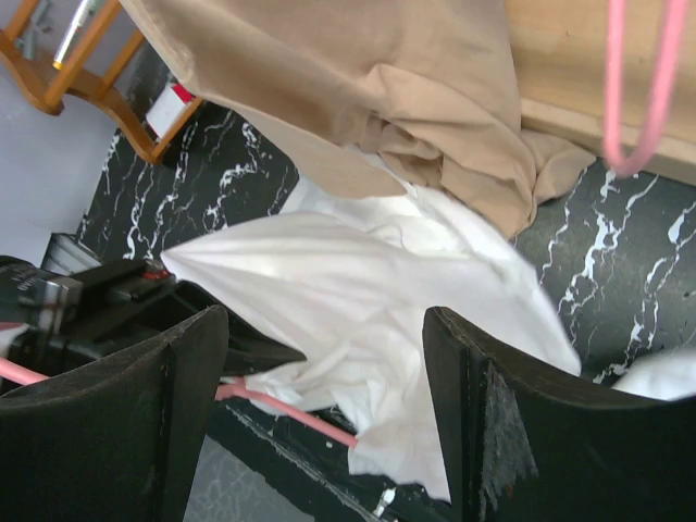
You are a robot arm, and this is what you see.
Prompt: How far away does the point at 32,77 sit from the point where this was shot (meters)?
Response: 0.51 metres

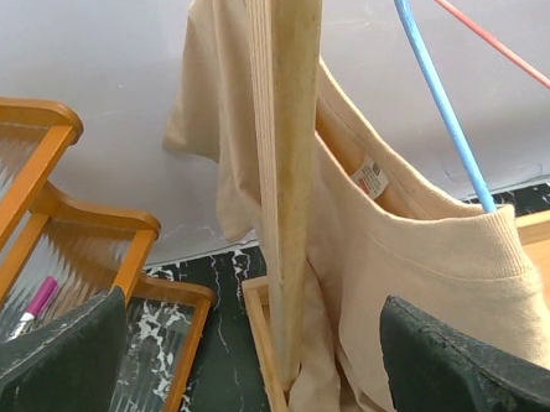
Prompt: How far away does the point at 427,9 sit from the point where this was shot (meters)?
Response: 0.52 metres

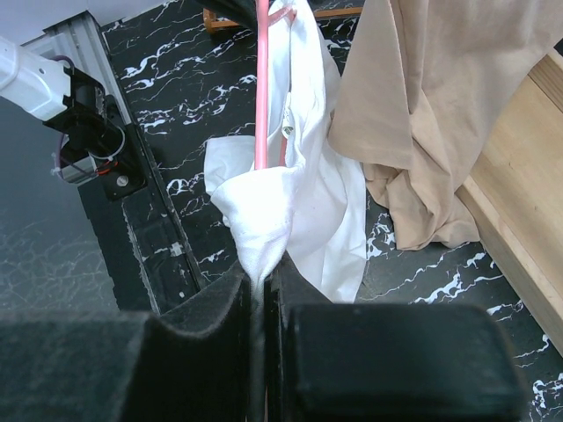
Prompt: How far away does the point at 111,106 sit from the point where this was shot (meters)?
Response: 0.61 metres

